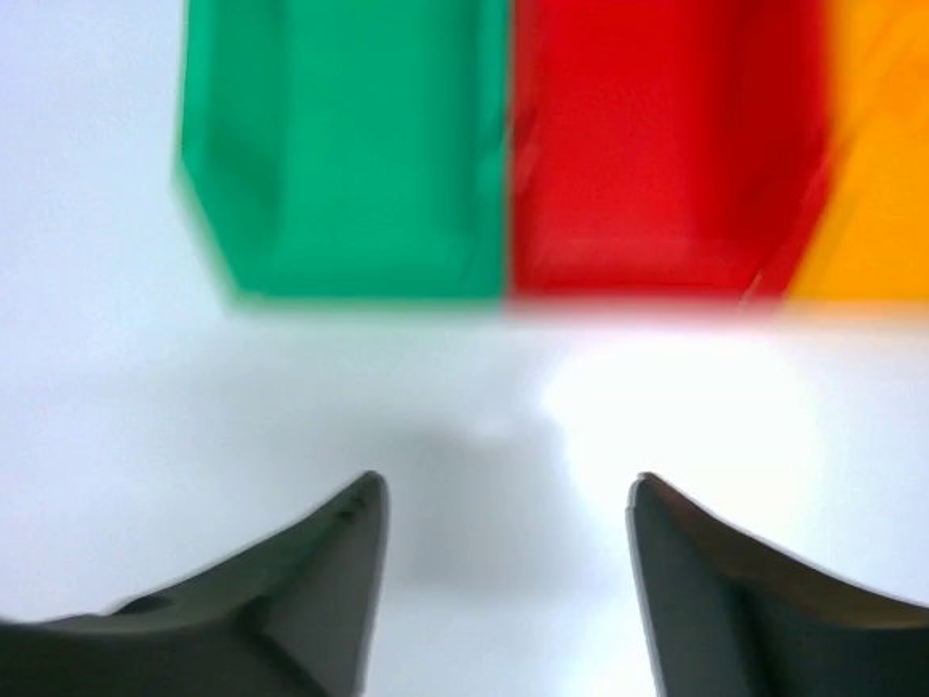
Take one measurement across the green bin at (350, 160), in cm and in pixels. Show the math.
Physical size ≈ 11.9 cm
Edge pixels: (179, 151), (509, 151)
Size in the image = 509 − 179 = 330 px
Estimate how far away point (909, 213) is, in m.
0.290
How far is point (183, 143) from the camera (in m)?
0.225
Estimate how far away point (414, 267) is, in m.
0.278
